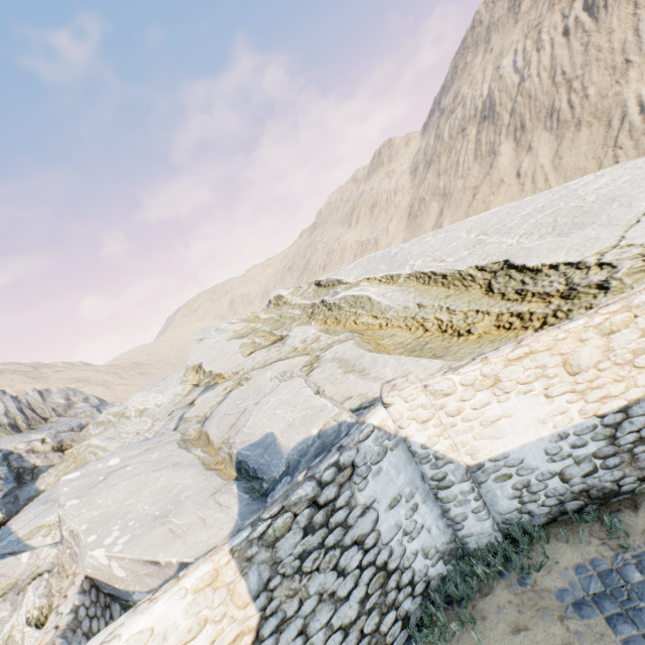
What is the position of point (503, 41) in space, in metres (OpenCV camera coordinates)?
(29.17, -45.26, 52.00)

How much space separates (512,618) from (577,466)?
2.43 m

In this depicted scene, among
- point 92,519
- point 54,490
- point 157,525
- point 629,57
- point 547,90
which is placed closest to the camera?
point 157,525

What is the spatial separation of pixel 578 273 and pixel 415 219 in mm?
52931

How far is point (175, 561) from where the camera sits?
16.4 feet

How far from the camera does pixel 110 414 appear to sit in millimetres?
15812

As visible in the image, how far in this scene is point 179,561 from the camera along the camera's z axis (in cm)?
498

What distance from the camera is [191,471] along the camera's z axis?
6.80 metres

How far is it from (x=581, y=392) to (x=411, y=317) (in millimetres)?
5212

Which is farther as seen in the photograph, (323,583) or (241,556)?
(323,583)

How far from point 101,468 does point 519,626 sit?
8542 millimetres

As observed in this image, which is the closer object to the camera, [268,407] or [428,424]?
[428,424]

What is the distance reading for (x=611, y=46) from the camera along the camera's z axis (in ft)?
106

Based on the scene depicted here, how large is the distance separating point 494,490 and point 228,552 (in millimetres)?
4312

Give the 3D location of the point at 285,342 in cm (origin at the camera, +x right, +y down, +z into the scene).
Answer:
(-136, 73, 1190)

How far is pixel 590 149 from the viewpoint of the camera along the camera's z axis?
1193 inches

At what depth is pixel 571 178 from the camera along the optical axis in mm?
30750

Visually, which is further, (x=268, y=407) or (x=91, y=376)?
(x=91, y=376)

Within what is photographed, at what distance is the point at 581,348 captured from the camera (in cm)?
491

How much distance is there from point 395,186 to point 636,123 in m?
51.0

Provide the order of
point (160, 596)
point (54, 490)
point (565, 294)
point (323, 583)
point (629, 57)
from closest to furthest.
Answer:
point (160, 596) → point (323, 583) → point (565, 294) → point (54, 490) → point (629, 57)

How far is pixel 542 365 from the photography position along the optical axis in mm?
5027

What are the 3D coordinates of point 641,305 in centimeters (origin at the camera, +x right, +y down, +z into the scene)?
(466, -24, 471)
